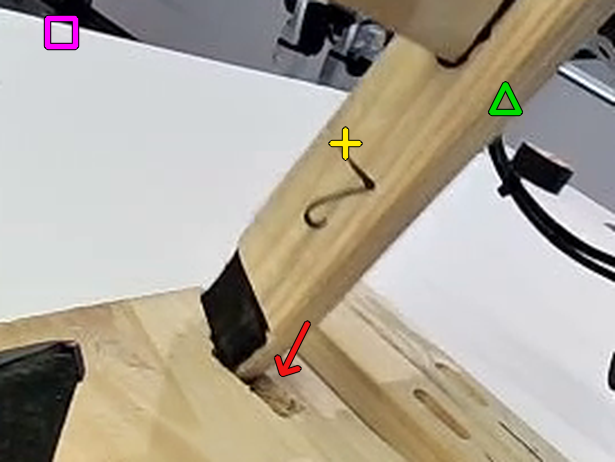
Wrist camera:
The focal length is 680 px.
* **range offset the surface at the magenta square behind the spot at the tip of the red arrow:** 0.325 meters
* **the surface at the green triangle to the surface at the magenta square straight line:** 0.463 meters
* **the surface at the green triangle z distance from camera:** 0.188 meters
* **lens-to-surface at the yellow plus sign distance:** 0.211 meters
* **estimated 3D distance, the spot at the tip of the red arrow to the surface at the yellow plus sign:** 0.085 meters
